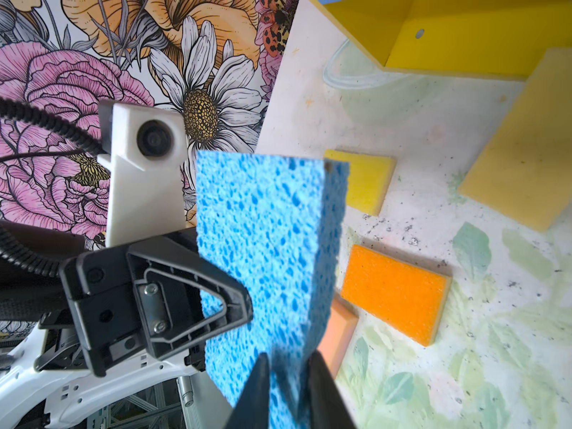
From the camera's view, is the yellow sponge at (370,168) to the right of my hand? -> Yes
If the gripper moves 0.6m straight forward, do its fingertips overshoot the position level with the yellow sponge at (370,168)? -> Yes
Robot gripper question: is the light blue sponge at (270,201) more than 0.03m from the fingertips in a straight line? -> Yes
